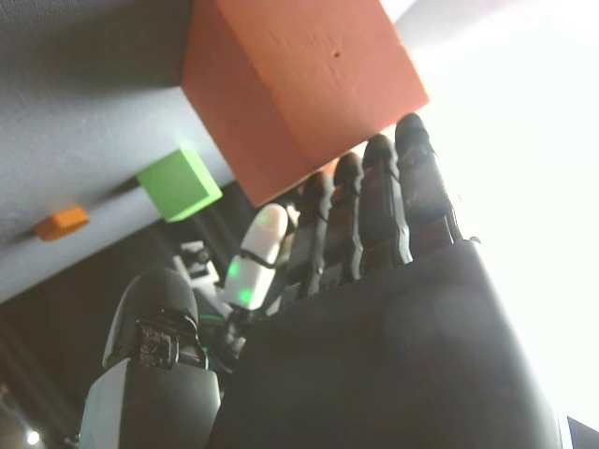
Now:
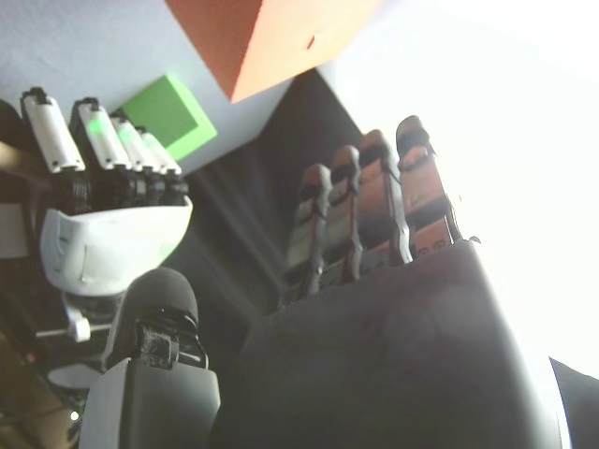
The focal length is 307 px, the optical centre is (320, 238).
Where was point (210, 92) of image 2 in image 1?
[213, 152]
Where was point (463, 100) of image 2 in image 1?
[440, 160]
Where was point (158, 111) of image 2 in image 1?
[170, 181]
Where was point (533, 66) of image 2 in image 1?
[502, 138]
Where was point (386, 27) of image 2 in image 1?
hidden
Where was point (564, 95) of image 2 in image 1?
[528, 164]
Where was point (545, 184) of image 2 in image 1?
[511, 237]
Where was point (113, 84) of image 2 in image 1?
[133, 162]
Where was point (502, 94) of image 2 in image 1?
[474, 158]
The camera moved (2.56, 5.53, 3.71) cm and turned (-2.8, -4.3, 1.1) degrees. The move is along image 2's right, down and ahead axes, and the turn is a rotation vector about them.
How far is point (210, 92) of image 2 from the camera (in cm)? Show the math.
In image 1: (213, 152)
Lens distortion: small
Corrected for the turn = (213, 152) rotated by (2.8, 4.3, -1.1) degrees = (235, 140)
Parallax in y = 140 - 92 = 48 px
Pixels from centre = 140 - 238 = -98 px
Depth = (focal length * move down - pixels from centre * move ahead) / parallax = (307 * 5.53 - (-98) * 3.71) / 48 = (1697.71 - (-363.58)) / 48 = 2061.29 / 48 = 42.9 cm
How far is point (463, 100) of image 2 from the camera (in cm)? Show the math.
In image 1: (440, 160)
Lens distortion: small
Corrected for the turn = (440, 160) rotated by (2.8, 4.3, -1.1) degrees = (468, 138)
Parallax in y = 138 - 100 = 38 px
Pixels from centre = 138 - 238 = -100 px
Depth = (focal length * move down - pixels from centre * move ahead) / parallax = (307 * 5.53 - (-100) * 3.71) / 38 = (1697.71 - (-371)) / 38 = 2068.71 / 38 = 54.4 cm
